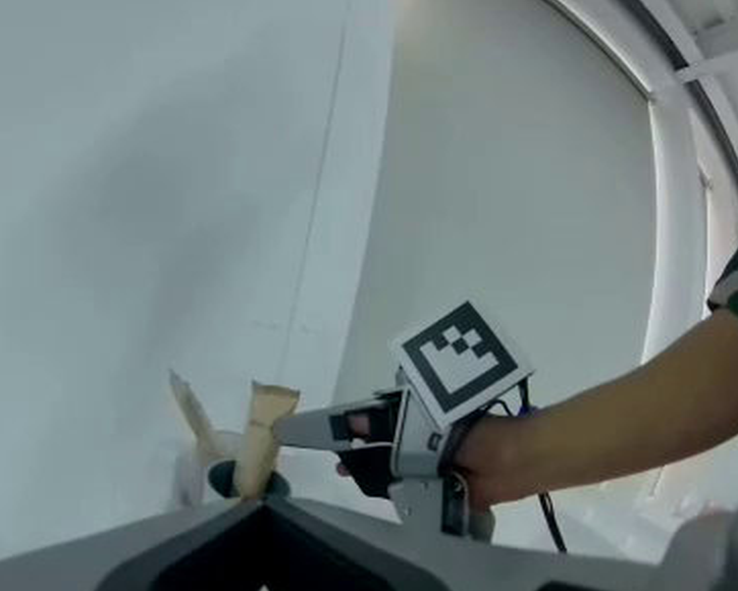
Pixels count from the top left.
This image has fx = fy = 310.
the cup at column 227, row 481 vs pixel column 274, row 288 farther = pixel column 274, row 288
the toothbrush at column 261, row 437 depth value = 24.0 cm
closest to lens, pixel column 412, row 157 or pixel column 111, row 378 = pixel column 111, row 378
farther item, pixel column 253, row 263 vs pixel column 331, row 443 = pixel column 253, row 263
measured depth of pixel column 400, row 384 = 21.5 cm
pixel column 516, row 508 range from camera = 52.7 cm
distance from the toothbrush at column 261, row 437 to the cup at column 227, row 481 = 5.8 cm
